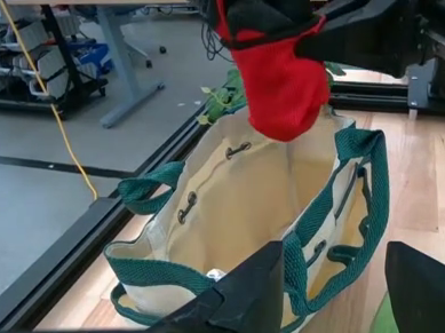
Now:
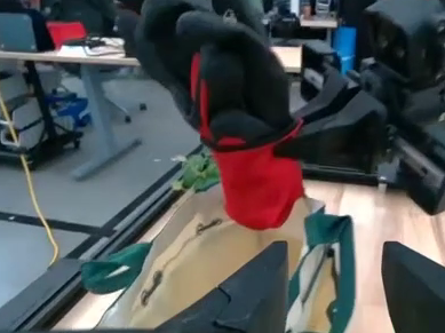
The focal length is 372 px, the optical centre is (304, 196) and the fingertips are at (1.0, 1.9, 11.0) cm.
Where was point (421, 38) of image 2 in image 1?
out of view
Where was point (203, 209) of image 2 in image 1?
[231, 133]
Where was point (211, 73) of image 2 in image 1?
out of view
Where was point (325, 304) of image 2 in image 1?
[358, 220]
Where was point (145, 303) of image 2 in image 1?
[183, 222]
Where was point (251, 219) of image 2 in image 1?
[274, 123]
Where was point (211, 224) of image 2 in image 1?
[239, 149]
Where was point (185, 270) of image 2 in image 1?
[218, 192]
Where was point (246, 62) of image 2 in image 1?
out of view
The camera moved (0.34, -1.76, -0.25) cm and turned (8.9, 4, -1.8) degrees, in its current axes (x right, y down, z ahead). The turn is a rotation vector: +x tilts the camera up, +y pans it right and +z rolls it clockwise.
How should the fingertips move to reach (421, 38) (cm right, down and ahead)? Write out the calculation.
In image 1: out of view, so can't triangulate
Depth by eye ~ 23.7 cm
Right of the camera ~ 7.6 cm
Down from the camera ~ -10.2 cm
Offset = (right, down, depth) - fingertips = (7.6, -10.2, 23.7) - (1.0, 1.9, 11.0) = (6.6, -12.1, 12.7) cm
Is that point where the fingertips would close? no
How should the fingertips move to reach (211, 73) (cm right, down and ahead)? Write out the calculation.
In image 1: out of view, so can't triangulate
Depth by eye ~ 20.7 cm
Right of the camera = (x - centre x) * depth / focal length = (211 - 304) * 20.7 / 372 = -5.2 cm
Down from the camera = (y - centre y) * depth / focal length = (73 - 196) * 20.7 / 372 = -6.8 cm
Offset = (right, down, depth) - fingertips = (-5.2, -6.8, 20.7) - (1.0, 1.9, 11.0) = (-6.2, -8.7, 9.7) cm
Is that point where the fingertips would close? no
